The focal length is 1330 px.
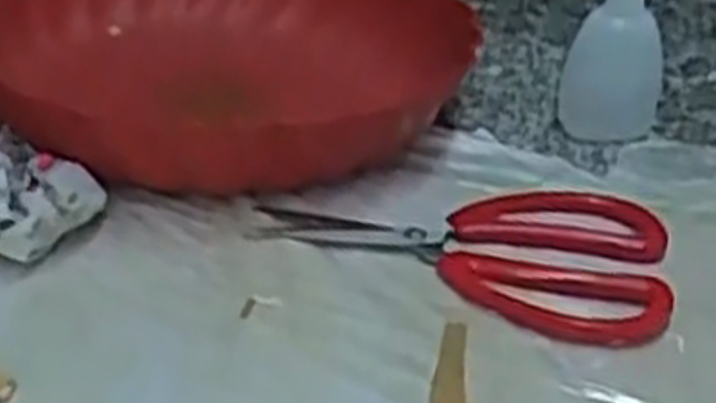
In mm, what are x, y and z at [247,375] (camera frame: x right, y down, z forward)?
(-40, 62, 476)

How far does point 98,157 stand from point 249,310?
0.104 meters

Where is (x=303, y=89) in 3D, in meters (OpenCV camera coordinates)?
(-0.029, -0.059, 0.703)

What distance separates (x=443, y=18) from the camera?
668 mm

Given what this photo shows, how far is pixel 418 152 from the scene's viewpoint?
2.078 feet

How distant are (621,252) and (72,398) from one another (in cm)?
23.4

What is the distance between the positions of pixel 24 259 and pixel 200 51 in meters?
0.241

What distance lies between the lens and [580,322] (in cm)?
51.1

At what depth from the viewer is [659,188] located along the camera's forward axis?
62.3 cm

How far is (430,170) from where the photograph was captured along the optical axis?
24.44 inches

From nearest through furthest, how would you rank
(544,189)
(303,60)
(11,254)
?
1. (11,254)
2. (544,189)
3. (303,60)

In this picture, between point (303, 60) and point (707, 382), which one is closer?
point (707, 382)

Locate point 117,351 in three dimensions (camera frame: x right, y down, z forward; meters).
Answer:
(-0.088, 0.055, 0.481)

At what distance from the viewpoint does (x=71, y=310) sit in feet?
1.659

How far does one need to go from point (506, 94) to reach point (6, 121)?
0.873 feet

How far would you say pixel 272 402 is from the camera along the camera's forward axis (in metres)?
0.463

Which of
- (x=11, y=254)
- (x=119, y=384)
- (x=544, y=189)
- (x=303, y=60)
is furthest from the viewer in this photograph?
(x=303, y=60)

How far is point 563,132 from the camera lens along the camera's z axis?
2.169 feet

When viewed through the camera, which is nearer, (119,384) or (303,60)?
(119,384)

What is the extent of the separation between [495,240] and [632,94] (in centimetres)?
15.8

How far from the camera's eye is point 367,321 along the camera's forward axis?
0.505 meters

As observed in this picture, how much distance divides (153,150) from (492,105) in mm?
213

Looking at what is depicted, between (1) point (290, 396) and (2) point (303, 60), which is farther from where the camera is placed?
(2) point (303, 60)
